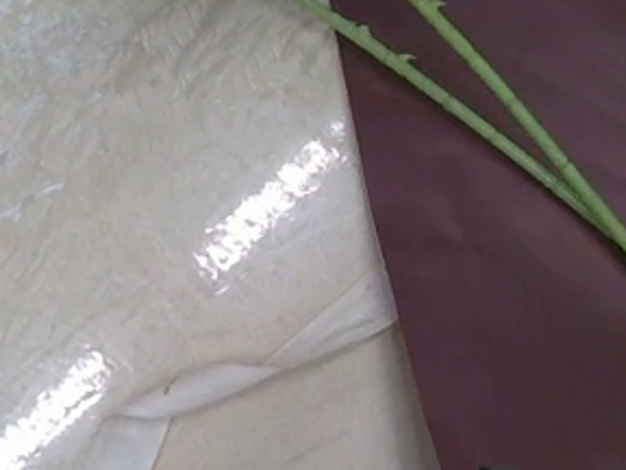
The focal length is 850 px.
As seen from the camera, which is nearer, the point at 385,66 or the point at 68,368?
the point at 68,368

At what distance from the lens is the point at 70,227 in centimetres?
31.8

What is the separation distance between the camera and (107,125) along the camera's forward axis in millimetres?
325

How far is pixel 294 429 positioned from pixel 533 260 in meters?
0.112

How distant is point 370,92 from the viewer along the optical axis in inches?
13.15

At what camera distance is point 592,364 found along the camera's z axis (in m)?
0.323

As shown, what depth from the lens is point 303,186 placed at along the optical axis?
0.328 metres

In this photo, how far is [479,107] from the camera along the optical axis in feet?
1.102

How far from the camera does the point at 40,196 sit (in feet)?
1.046

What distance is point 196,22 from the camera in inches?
13.13

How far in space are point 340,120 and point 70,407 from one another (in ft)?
0.489

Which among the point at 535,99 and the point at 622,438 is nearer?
the point at 622,438

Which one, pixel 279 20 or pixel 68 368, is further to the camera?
pixel 279 20

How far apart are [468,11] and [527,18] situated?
23mm

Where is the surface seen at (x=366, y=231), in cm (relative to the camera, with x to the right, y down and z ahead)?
(2.0, 0.0, 32.7)

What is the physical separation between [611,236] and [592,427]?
7.2 cm

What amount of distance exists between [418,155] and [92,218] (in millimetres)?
126

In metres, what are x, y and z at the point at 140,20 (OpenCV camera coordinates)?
(-0.066, -0.080, 0.332)

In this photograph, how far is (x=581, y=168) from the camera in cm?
33.7

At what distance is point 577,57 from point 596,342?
0.364ft

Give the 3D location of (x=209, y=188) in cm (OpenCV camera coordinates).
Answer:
(-3.9, -1.7, 32.5)
